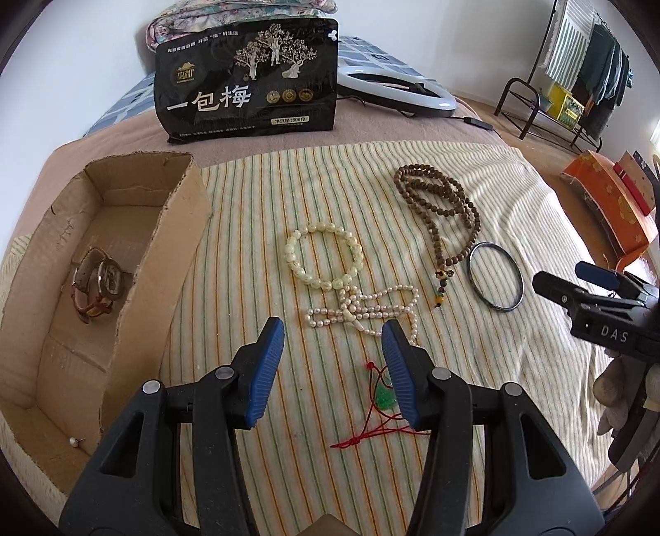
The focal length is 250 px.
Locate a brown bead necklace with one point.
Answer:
(439, 206)

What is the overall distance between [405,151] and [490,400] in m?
0.29

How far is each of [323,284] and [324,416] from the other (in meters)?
0.09

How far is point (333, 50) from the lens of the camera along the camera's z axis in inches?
8.86

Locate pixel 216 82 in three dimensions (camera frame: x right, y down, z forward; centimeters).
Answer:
(-13.9, -21.6, 23.0)

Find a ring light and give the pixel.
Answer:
[396,89]

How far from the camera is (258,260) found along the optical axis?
185 mm

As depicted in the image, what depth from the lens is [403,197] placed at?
0.743 feet

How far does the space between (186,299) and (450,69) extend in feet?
6.54

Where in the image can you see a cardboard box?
[136,264]

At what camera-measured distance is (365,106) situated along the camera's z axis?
356 mm

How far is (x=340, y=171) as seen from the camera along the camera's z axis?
0.25m

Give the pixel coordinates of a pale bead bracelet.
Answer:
[324,258]

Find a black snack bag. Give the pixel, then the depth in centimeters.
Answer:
(248, 83), 24.0 centimeters

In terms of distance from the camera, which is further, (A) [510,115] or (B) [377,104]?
(A) [510,115]

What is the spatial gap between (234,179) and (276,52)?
166 mm

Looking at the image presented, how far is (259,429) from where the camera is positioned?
123 millimetres

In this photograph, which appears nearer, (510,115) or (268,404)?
(268,404)

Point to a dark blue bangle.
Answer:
[495,283]

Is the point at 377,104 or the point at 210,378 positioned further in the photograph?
the point at 377,104

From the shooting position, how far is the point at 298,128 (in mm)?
291

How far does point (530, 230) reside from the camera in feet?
0.78

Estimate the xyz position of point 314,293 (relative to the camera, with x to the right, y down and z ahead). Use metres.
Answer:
(-0.012, 0.023, 0.175)
